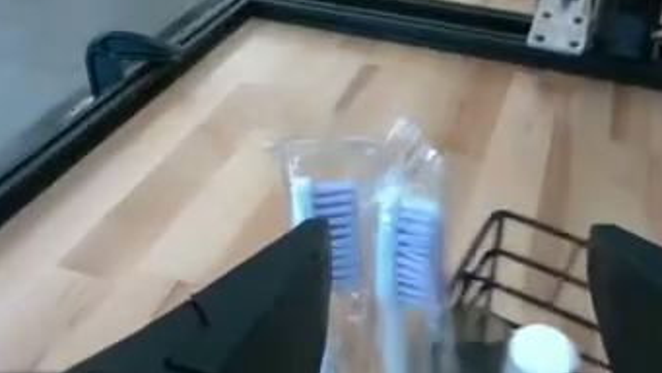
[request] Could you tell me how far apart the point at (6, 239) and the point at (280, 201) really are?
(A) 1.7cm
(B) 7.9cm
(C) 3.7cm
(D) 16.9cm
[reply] D
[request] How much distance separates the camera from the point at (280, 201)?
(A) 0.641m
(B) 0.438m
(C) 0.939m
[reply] B
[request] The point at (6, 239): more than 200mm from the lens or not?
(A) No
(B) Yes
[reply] B
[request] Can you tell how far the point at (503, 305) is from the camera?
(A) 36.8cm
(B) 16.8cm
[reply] A
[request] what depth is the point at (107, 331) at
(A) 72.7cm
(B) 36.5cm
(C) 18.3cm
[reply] B
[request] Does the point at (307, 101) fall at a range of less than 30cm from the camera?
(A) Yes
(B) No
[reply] B
